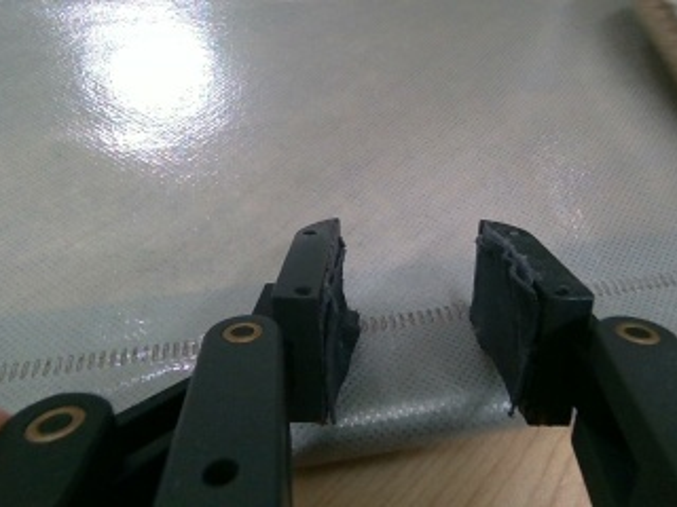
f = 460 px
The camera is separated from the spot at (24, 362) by 4 inches.
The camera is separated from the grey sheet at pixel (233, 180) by 5 inches.
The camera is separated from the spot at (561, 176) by 5 inches.
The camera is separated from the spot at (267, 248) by 4 inches.
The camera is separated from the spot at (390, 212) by 5 inches.
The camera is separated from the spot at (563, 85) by 6 inches.
